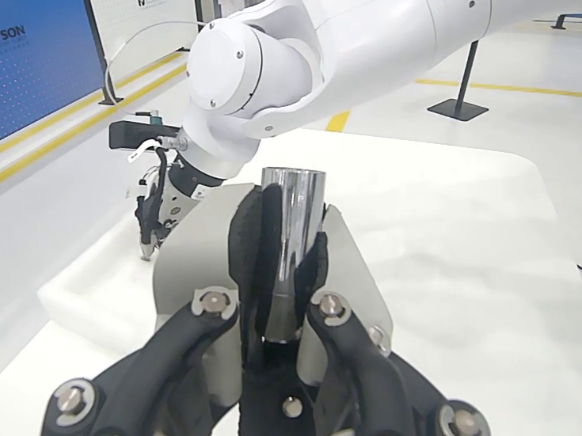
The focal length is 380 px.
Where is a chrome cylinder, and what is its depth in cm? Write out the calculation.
Pixel: (300, 187)
Edges: (293, 168), (293, 339)
Apparent size = 339 - 168 = 171 px
Real size ≈ 5.1 cm
Distance from the camera = focal length · real size / apparent size = 380 · 5.1 / 171 = 11.3 cm
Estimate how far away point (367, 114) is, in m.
2.50
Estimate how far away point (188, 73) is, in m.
0.33
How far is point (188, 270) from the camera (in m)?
0.10
